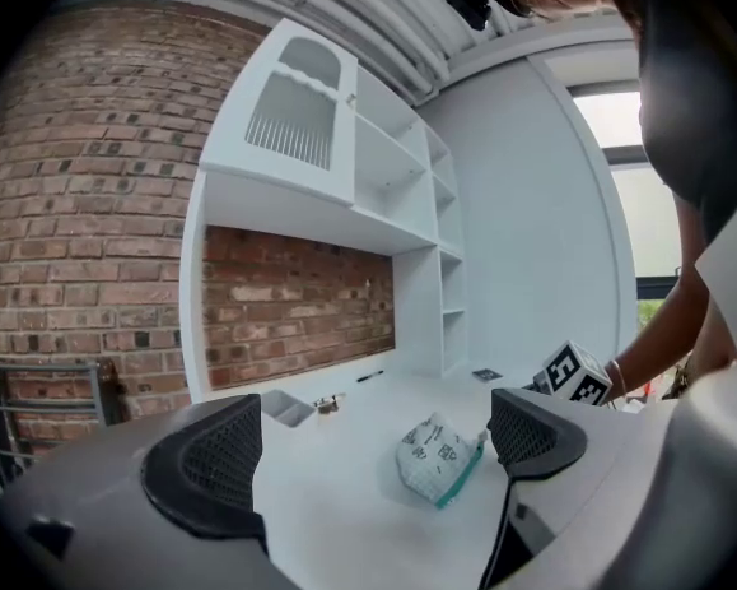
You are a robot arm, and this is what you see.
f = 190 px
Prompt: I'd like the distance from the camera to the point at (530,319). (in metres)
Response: 0.725 metres.

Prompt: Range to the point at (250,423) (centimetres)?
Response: 8.5 centimetres.

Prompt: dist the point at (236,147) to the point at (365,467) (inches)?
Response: 23.2 inches.

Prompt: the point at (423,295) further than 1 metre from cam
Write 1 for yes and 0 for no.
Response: 0

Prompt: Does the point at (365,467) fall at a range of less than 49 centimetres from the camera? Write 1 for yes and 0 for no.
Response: 1

